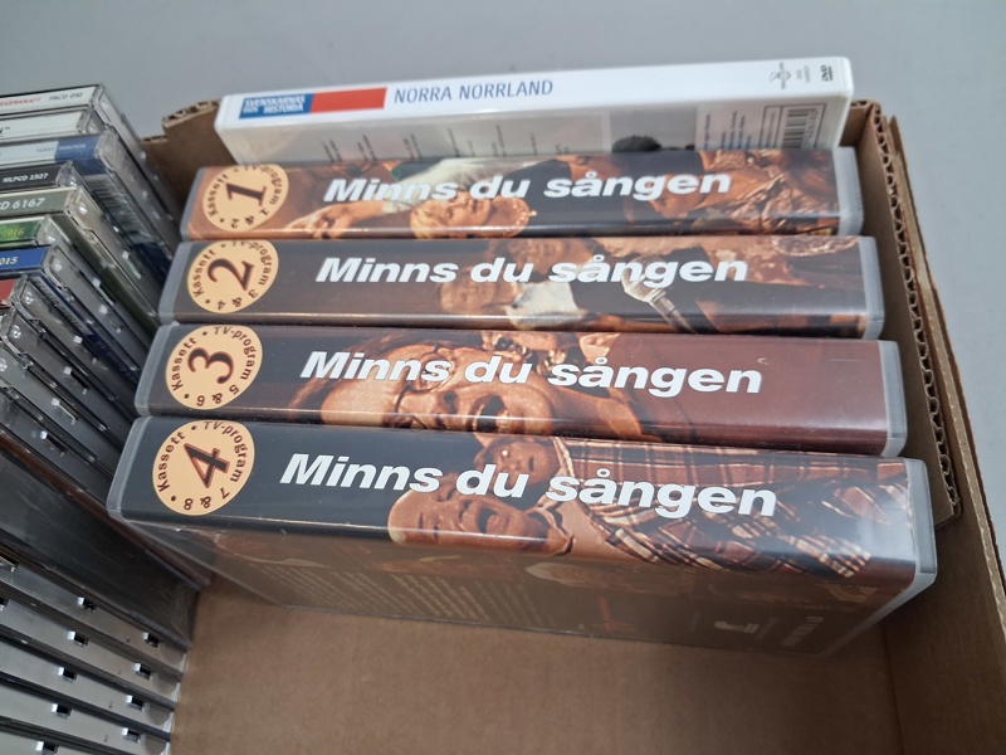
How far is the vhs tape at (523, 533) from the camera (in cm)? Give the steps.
Edge pixels: (107, 507), (939, 559)
Real size ≈ 26.4 cm
Size in the image = √((939 - 107)² + (559 - 507)²) = 834 px
Focal length ≈ 790 px
Distance = focal length × real size / size in the image = 790 × 26.4 / 834 = 25.0 cm
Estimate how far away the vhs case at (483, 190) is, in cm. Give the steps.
Edge pixels: (187, 202), (857, 190)
Real size ≈ 24.9 cm
Size in the image = √((857 - 187)² + (202 - 190)²) = 670 px
Distance = focal length × real size / size in the image = 790 × 24.9 / 670 = 29.4 cm
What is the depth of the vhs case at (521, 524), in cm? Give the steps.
Edge pixels: (109, 508), (938, 560)
Real size ≈ 26.2 cm
Size in the image = √((938 - 109)² + (560 - 508)²) = 831 px
Distance = focal length × real size / size in the image = 790 × 26.2 / 831 = 24.9 cm
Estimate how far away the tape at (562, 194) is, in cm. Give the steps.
Edge pixels: (188, 199), (859, 190)
Real size ≈ 24.9 cm
Size in the image = √((859 - 188)² + (199 - 190)²) = 671 px
Distance = focal length × real size / size in the image = 790 × 24.9 / 671 = 29.3 cm
